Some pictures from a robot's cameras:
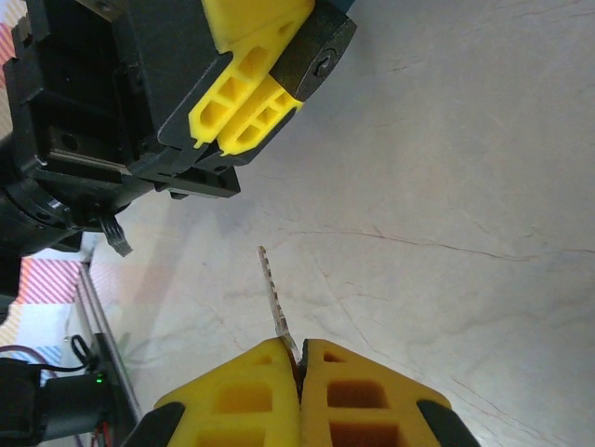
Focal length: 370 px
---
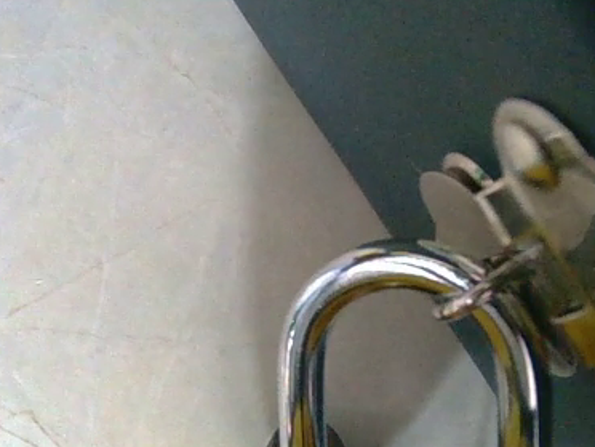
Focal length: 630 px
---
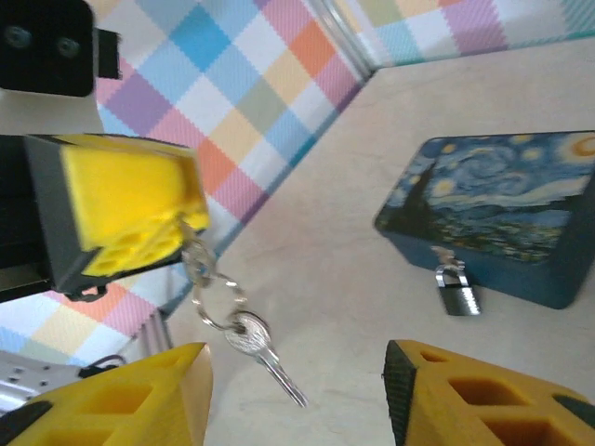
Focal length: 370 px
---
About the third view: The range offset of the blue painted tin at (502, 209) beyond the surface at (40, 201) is 16.2 centimetres.
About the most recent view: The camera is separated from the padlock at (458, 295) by 32.9 centimetres.
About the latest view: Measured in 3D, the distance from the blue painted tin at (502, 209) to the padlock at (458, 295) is 8.7 centimetres.
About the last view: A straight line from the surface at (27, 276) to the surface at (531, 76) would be 57.7 centimetres long.
